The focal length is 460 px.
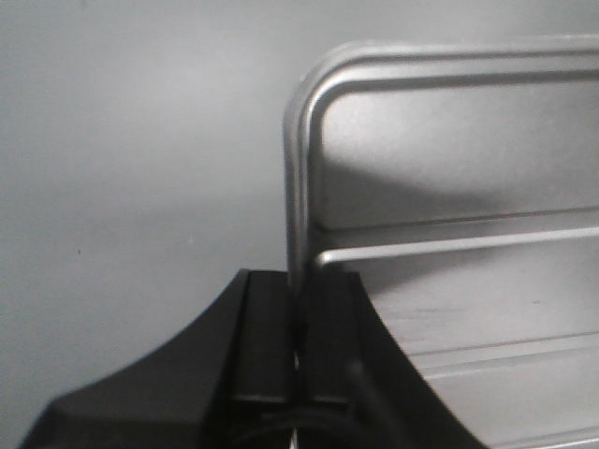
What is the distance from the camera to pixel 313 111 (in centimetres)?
11.6

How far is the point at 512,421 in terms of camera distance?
18.0 centimetres

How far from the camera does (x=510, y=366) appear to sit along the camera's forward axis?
162mm

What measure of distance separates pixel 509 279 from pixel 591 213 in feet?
0.10

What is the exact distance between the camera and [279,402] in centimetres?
7.7

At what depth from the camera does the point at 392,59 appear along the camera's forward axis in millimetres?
114

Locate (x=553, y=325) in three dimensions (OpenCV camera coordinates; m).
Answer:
(0.090, 0.041, 0.158)

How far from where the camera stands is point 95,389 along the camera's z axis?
66mm

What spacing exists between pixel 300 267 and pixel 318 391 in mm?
41

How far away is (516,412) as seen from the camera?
17.7 cm

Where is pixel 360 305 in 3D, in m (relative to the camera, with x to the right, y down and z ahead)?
(0.016, 0.023, 0.102)

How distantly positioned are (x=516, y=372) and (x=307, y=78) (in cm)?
12.8

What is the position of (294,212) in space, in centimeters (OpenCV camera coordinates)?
(0.2, 0.2, 11.8)

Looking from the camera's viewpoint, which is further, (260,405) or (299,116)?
(299,116)

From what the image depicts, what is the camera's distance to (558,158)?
0.440 feet

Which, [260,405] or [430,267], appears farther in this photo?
[430,267]

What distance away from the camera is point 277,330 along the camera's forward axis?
9.6 cm

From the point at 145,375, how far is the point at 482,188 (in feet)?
0.34

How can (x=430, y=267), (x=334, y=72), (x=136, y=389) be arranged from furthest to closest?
(x=430, y=267), (x=334, y=72), (x=136, y=389)

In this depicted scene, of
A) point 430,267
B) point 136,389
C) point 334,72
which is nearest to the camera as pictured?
point 136,389

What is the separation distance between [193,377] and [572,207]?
12.5 cm

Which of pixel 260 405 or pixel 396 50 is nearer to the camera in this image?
pixel 260 405
